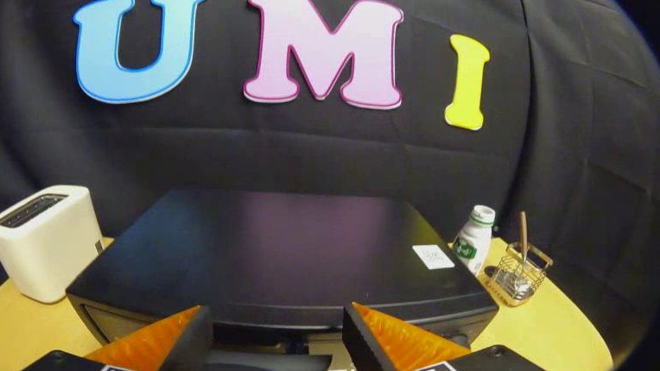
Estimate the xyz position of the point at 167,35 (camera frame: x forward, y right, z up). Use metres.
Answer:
(0.460, -0.335, 0.386)

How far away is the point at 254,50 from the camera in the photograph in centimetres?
53.8

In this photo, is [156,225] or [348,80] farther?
[348,80]

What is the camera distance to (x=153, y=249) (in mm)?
198

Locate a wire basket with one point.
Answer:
(520, 276)

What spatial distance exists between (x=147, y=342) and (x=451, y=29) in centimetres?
93.8

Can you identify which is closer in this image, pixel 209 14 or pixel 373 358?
pixel 373 358

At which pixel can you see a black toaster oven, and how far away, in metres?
[283,251], 0.229 metres

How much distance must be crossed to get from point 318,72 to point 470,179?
59.3 cm

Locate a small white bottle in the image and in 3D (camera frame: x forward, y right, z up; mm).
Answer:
[473, 238], at (377, 217, -86)

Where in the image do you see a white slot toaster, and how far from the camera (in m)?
[44,240], 0.248 m

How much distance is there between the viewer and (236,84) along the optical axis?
0.552 m

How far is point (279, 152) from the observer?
0.631 m

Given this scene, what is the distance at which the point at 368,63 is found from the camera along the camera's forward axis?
0.620 m

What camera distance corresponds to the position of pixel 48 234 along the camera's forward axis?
25.9cm

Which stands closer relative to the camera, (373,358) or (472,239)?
(373,358)

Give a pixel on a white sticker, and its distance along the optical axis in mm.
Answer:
(433, 256), 244 mm

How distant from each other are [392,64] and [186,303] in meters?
0.701

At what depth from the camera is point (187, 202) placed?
30.1 cm

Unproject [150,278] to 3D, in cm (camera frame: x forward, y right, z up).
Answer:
(16.3, -12.6, -7.7)

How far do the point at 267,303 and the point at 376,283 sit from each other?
3.25 inches

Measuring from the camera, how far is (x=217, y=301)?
0.157m
